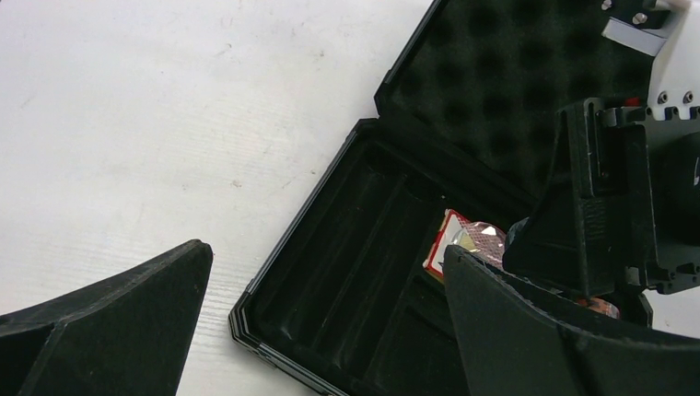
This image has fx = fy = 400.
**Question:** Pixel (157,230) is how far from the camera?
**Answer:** 0.31 m.

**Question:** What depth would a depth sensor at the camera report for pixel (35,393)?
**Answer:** 0.06 m.

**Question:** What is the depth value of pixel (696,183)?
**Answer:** 0.18 m.

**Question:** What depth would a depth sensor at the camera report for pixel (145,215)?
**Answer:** 0.31 m.

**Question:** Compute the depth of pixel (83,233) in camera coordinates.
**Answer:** 0.29 m.

